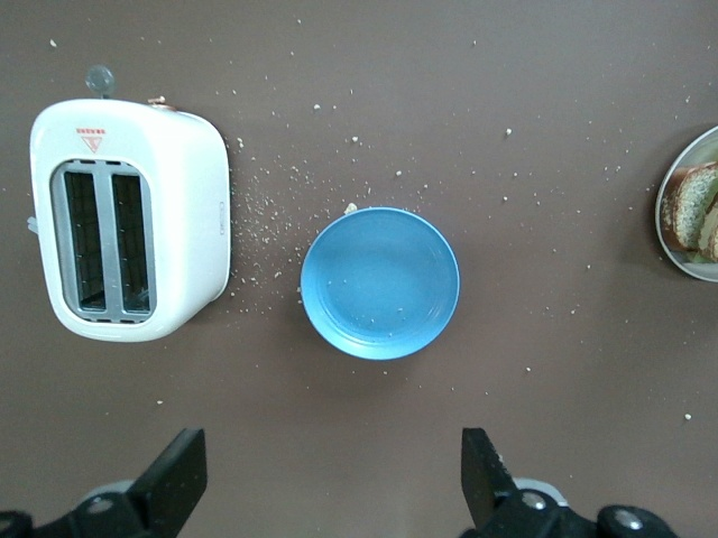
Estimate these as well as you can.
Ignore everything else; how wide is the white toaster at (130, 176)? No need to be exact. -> 18 centimeters
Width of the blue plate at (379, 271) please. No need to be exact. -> 19 centimeters
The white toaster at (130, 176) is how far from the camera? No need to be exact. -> 38 centimeters
